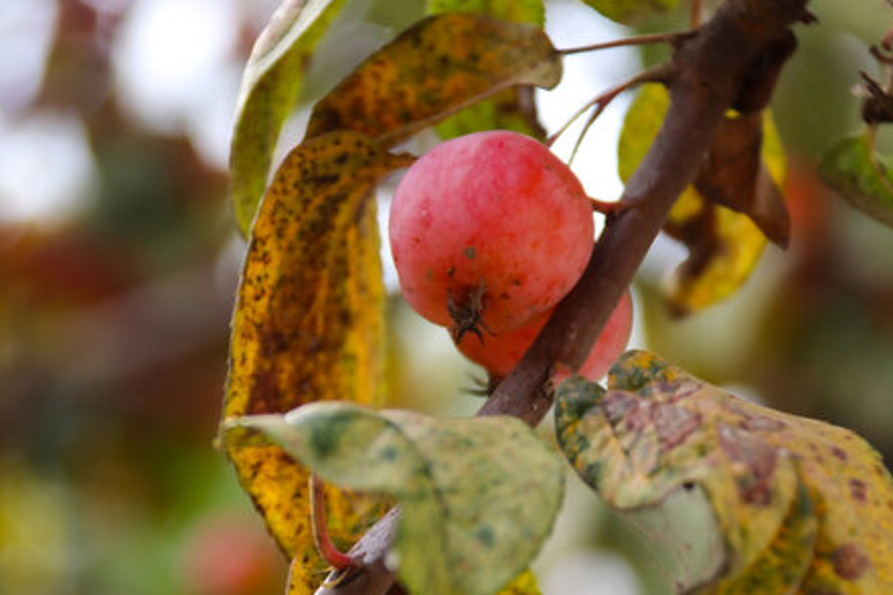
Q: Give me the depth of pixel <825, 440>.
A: 24.5 cm
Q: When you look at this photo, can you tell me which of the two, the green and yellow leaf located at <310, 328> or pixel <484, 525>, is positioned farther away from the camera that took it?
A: The green and yellow leaf located at <310, 328>
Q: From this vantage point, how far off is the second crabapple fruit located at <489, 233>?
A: 27.0 cm
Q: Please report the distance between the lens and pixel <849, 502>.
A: 24.0 cm
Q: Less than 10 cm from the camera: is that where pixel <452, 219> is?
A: No
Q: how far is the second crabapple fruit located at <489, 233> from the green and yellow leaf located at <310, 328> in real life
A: 4.3 cm
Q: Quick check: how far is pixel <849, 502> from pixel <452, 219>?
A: 6.6 cm
